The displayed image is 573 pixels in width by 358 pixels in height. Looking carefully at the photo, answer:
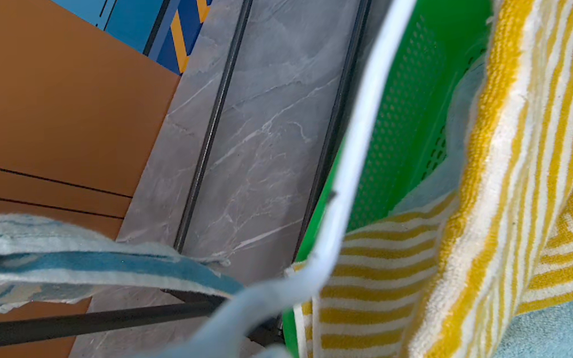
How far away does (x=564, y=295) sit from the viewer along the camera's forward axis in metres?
0.269

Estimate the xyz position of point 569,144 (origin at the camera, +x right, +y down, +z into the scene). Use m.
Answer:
(0.152, -0.018, 0.214)

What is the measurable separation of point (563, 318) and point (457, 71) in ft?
0.739

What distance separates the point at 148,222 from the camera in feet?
1.938

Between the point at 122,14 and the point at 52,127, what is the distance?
17.1 cm

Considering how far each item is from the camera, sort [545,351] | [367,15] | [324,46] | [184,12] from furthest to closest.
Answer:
[184,12], [324,46], [367,15], [545,351]

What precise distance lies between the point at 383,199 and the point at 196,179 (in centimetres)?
27.2

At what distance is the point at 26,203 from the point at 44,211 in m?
0.027

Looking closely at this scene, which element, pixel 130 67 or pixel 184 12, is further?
pixel 184 12

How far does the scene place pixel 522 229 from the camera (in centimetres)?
17.1

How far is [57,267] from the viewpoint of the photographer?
6.23 inches

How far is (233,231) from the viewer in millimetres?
506

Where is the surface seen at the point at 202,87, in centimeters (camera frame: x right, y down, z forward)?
(-13.3, -13.4, 58.8)

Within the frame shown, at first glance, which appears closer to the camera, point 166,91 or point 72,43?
point 72,43

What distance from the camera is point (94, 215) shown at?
0.578 meters

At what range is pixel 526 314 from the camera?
29.3 centimetres

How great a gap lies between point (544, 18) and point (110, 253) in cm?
21.0

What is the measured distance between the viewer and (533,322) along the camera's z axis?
28.7cm

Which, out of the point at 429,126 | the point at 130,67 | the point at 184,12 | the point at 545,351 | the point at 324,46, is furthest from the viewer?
the point at 184,12

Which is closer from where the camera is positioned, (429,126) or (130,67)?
(429,126)

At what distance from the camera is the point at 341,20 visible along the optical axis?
18.99 inches

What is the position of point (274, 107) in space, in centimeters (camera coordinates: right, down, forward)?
(-1.8, -9.0, 51.0)

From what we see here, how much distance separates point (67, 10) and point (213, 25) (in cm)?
21.3
